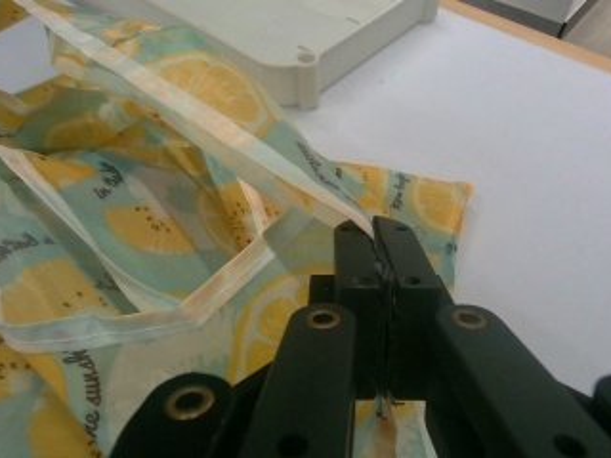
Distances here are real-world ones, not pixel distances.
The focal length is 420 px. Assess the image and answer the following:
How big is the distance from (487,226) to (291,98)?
159 mm

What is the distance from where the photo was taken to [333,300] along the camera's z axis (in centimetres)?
8.8

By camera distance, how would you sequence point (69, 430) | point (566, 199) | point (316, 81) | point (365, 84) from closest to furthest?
point (69, 430)
point (566, 199)
point (316, 81)
point (365, 84)

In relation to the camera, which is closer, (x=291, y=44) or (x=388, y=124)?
(x=388, y=124)

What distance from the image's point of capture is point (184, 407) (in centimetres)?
5.7

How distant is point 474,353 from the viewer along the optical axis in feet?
0.198

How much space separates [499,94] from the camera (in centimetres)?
30.2

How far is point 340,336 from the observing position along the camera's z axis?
0.217 ft

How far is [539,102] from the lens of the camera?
295mm

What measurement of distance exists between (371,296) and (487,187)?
20.3 cm

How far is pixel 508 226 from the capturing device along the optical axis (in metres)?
0.232

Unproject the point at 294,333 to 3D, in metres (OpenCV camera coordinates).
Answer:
(-0.002, 0.017, 0.067)

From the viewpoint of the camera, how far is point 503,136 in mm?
276

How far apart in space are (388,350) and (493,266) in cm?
16.2

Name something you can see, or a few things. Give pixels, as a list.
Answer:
- bag [123,237]

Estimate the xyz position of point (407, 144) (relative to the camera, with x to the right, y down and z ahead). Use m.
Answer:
(0.069, -0.057, 0.276)

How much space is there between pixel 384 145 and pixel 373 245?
190 mm

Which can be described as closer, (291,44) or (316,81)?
(316,81)
